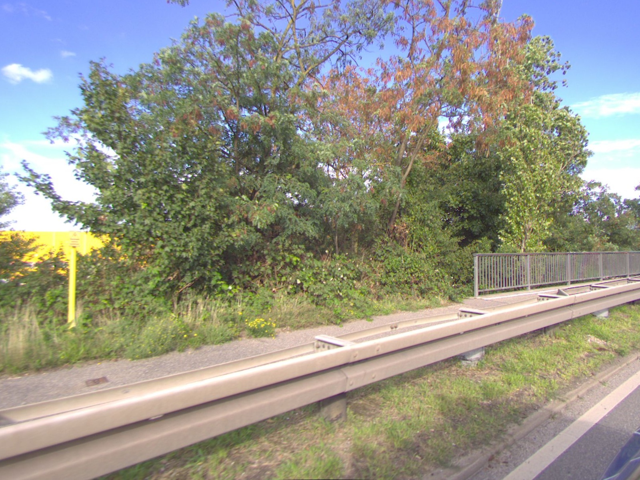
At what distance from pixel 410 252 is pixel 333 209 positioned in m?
2.87

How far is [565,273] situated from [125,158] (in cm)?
1232

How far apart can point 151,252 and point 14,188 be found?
46.3 feet

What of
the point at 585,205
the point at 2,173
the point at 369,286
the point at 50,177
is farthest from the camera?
the point at 585,205

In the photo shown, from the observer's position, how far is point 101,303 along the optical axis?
545cm

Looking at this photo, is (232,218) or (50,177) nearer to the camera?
(50,177)

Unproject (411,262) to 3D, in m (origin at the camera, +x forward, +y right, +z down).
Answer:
(9.71, 2.24, 0.52)

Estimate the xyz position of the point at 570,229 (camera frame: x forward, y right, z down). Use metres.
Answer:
(21.59, 13.81, -0.57)

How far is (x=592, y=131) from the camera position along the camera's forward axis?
39.9ft

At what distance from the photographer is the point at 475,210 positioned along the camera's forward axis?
15289 millimetres

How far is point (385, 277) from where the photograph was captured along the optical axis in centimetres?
899

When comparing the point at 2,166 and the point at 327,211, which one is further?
the point at 2,166

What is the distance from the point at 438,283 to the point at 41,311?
803cm

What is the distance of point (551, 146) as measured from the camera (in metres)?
12.2

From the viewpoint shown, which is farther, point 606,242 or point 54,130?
point 606,242

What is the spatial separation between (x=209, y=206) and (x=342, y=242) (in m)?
4.73

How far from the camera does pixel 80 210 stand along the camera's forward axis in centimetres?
580

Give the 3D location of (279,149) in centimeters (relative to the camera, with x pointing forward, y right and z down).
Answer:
(726, -73, -160)

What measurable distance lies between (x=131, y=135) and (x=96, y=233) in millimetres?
2064

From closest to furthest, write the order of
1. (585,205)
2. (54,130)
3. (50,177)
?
(50,177)
(54,130)
(585,205)

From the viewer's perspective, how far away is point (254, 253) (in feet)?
27.5

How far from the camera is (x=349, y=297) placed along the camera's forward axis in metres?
8.34

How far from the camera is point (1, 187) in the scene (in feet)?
53.5
